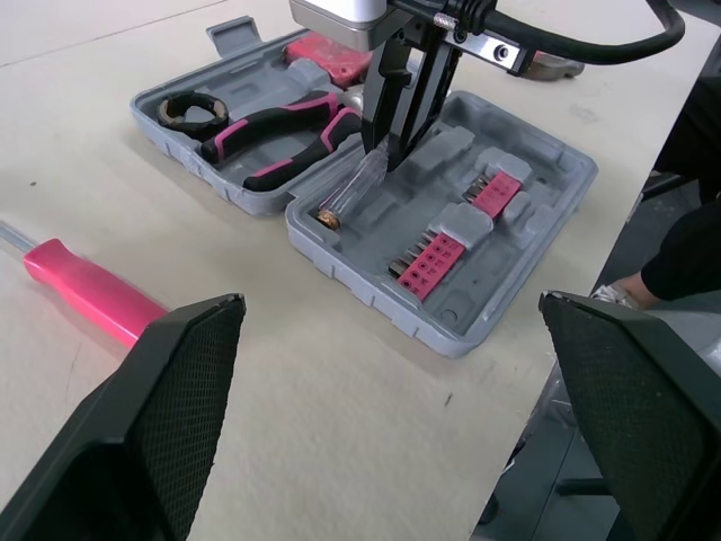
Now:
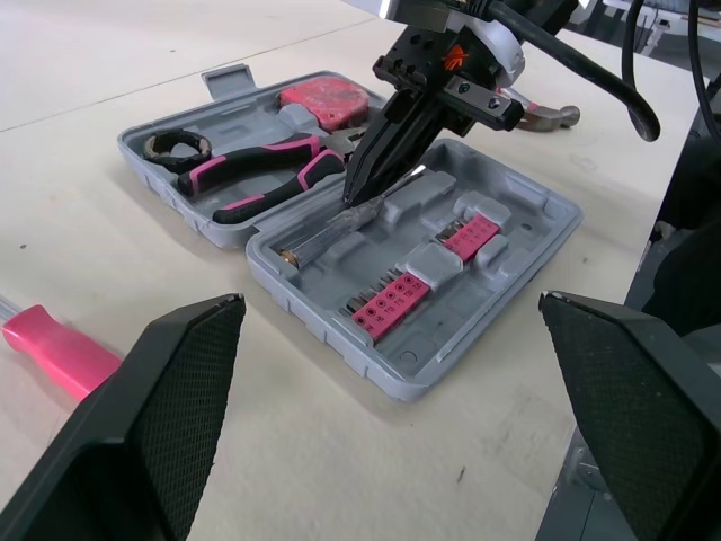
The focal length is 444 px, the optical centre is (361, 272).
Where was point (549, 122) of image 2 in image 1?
[553, 71]
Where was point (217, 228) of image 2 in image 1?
[253, 196]
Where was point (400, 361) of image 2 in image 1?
[443, 319]
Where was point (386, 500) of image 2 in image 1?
[446, 448]
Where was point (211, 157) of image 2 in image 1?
[230, 120]
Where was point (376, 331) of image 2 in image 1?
[422, 294]
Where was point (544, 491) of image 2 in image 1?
hidden
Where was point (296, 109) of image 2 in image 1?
[306, 65]
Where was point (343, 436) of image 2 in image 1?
[399, 393]
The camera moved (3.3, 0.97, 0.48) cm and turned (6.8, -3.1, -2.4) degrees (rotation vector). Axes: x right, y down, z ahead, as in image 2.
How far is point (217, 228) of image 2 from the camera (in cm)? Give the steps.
Same point in image 1: (253, 196)
Lens distortion: small
Without the rotation = (253, 196) rotated by (-6.8, 3.1, 2.4) degrees = (282, 246)
Shift in x = 282 - 217 = 65 px
Pixels from centre = 282 - 361 = -79 px
Depth = (focal length * move right - pixels from centre * move ahead) / shift = (444 * 3.3 - (-79) * 0.48) / 65 = (1465.2 - (-37.92)) / 65 = 1503.12 / 65 = 23.1 cm
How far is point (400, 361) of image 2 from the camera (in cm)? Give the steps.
Same point in image 1: (443, 319)
Lens distortion: small
Without the rotation = (443, 319) rotated by (-6.8, 3.1, 2.4) degrees = (467, 378)
Shift in x = 467 - 400 = 67 px
Pixels from centre = 467 - 361 = 106 px
Depth = (focal length * move right - pixels from centre * move ahead) / shift = (444 * 3.3 - 106 * 0.48) / 67 = (1465.2 - 50.88) / 67 = 1414.32 / 67 = 21.1 cm
